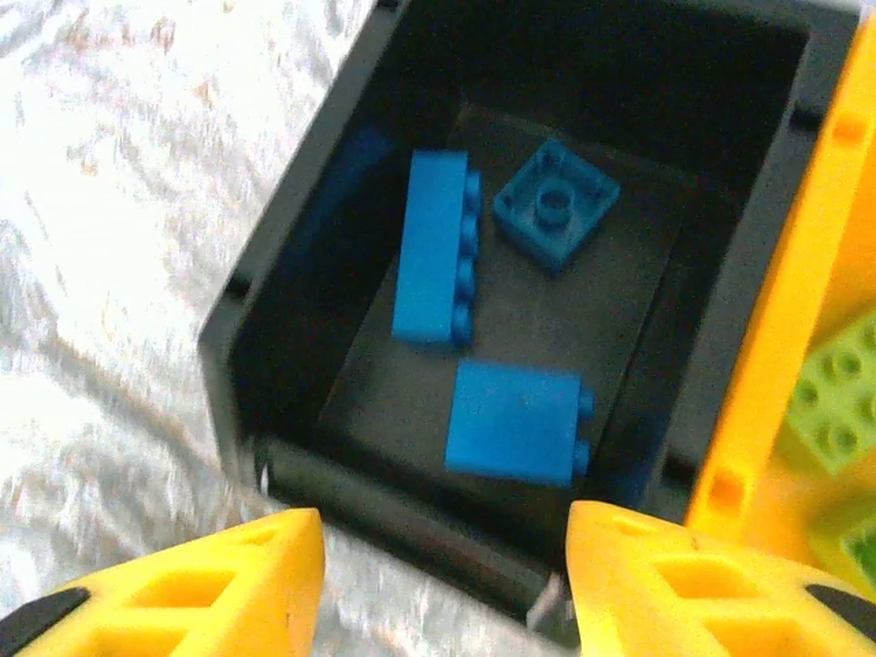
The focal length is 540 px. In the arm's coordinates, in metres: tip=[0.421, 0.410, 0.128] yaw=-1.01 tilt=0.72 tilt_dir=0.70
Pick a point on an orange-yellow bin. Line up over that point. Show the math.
Orange-yellow bin: at (780, 344)
Going straight down, the gripper lands at: (480, 503)
Error right in the image ≈ 0.072 m
Error up in the image ≈ 0.035 m
Image right, in the arm's axes = (cos(yaw), sin(yaw)) = (cos(-1.01), sin(-1.01)) = (0.532, -0.847)
Image up, in the arm's axes = (-sin(yaw), cos(yaw)) = (0.847, 0.532)
Move = error right × image right + error up × image up = 0.072 × (0.532, -0.847) + 0.035 × (0.847, 0.532) = (0.068, -0.042) m
Target = tip + move = (0.421, 0.410) + (0.068, -0.042) = (0.489, 0.368) m
Distance to move = √(0.068² + (-0.042)²) = 0.080 m
Already lined up (within 0.02 m)? 0.080 ≥ 0.02, so no
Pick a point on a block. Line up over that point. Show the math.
Block: at (513, 423)
Going straight down, the gripper lands at: (480, 503)
Error right in the image ≈ 0.013 m
Error up in the image ≈ 0.024 m
Image right, in the arm's axes = (cos(yaw), sin(yaw)) = (cos(-1.01), sin(-1.01)) = (0.532, -0.847)
Image up, in the arm's axes = (-sin(yaw), cos(yaw)) = (0.847, 0.532)
Move = error right × image right + error up × image up = 0.013 × (0.532, -0.847) + 0.024 × (0.847, 0.532) = (0.027, 0.002) m
Target = tip + move = (0.421, 0.410) + (0.027, 0.002) = (0.448, 0.412) m
Distance to move = √(0.027² + 0.002²) = 0.027 m
Already lined up (within 0.02 m)? 0.027 ≥ 0.02, so no
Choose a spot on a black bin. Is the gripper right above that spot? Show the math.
Black bin: at (294, 233)
Going straight down, the gripper lands at: (480, 503)
Error right in the image ≈ -0.041 m
Error up in the image ≈ 0.070 m
Image right, in the arm's axes = (cos(yaw), sin(yaw)) = (cos(-1.01), sin(-1.01)) = (0.532, -0.847)
Image up, in the arm's axes = (-sin(yaw), cos(yaw)) = (0.847, 0.532)
Move = error right × image right + error up × image up = -0.041 × (0.532, -0.847) + 0.070 × (0.847, 0.532) = (0.037, 0.072) m
Target = tip + move = (0.421, 0.410) + (0.037, 0.072) = (0.458, 0.482) m
Distance to move = √(0.037² + 0.072²) = 0.081 m
Lined up (within 0.02 m)? 0.081 ≥ 0.02, so no
